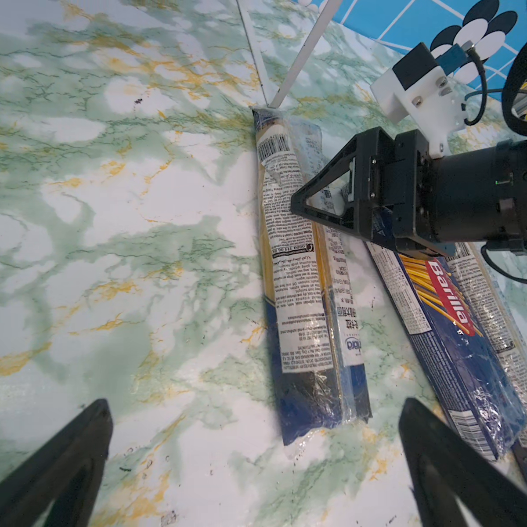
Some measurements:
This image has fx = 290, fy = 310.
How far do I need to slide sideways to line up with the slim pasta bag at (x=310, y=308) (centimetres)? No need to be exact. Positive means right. 5
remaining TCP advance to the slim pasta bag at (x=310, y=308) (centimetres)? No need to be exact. 12
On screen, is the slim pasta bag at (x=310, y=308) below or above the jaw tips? above
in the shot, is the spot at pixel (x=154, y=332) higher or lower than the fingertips higher
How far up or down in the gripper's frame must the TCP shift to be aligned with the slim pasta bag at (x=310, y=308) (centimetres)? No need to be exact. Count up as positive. -5
